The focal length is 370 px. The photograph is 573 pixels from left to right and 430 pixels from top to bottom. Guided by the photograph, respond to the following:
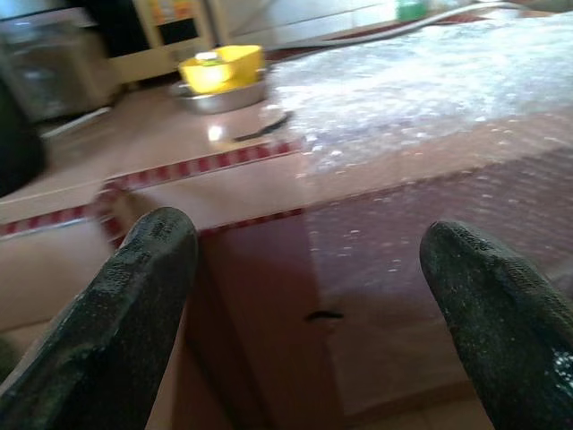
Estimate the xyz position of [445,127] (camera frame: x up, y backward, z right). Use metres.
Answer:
(0.079, -0.331, 0.146)

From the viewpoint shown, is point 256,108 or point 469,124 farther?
point 256,108

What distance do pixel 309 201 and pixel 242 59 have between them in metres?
0.212

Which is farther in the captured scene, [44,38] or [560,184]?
[44,38]

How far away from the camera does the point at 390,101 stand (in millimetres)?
344

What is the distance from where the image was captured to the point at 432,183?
1.229ft

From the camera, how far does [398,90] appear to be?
0.356 meters

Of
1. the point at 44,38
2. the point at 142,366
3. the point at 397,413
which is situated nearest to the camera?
the point at 142,366

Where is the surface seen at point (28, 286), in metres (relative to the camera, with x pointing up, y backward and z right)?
(-0.070, -0.344, -0.248)

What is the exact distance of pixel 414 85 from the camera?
35.7 centimetres

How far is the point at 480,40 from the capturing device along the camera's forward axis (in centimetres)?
40.4

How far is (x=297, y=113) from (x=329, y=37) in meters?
0.521

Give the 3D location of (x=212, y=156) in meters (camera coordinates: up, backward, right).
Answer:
(0.057, -0.359, -0.074)

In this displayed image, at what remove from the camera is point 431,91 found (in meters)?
0.345

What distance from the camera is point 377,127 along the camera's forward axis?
332 mm

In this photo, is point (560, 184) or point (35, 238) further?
point (560, 184)

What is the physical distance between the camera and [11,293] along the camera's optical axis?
1.136ft

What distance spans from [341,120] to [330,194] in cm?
7.4

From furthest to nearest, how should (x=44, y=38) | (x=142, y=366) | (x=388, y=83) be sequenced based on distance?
1. (x=44, y=38)
2. (x=388, y=83)
3. (x=142, y=366)

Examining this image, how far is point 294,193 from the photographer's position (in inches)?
14.52

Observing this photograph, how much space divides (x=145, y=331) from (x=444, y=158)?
1.133 feet

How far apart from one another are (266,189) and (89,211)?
0.162 metres

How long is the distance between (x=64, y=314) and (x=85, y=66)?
605 mm
